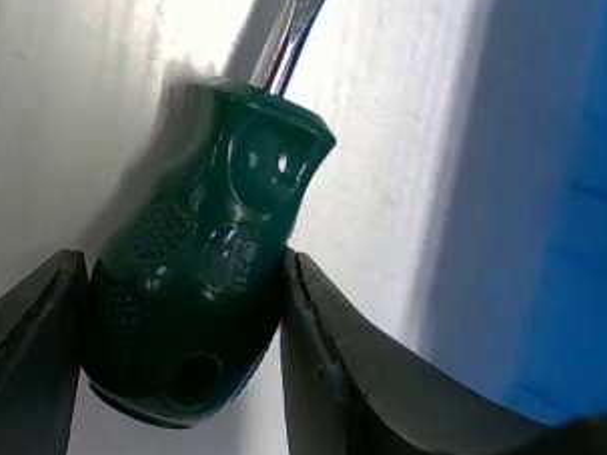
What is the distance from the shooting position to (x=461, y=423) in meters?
0.07

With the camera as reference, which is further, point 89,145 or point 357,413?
point 89,145

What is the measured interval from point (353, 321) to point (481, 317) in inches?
3.09

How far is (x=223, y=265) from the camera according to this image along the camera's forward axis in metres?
0.13

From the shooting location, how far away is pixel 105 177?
14.7 centimetres

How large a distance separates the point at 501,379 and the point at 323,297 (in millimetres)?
81

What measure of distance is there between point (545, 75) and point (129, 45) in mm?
86

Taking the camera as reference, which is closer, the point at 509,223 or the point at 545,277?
the point at 545,277

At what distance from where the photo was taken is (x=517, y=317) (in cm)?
18.3

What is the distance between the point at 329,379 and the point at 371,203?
0.238 feet

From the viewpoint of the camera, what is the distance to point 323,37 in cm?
15.2

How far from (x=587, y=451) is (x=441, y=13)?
0.424ft

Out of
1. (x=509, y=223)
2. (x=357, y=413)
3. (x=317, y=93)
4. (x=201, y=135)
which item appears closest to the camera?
(x=357, y=413)

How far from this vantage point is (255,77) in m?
0.15

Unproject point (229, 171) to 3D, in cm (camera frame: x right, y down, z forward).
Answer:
(-1.3, -0.9, 13.1)

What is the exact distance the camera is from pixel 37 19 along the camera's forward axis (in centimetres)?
13.6

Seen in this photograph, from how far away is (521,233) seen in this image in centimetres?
17.7

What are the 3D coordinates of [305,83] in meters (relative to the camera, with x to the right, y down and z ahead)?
(0.000, -0.028, 0.154)

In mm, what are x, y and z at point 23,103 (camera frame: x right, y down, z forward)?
(-52, -23, 139)

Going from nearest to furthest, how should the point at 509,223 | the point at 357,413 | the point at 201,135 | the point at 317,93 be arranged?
the point at 357,413 < the point at 201,135 < the point at 317,93 < the point at 509,223

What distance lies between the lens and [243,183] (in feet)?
0.43

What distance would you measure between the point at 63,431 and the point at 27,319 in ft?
0.12
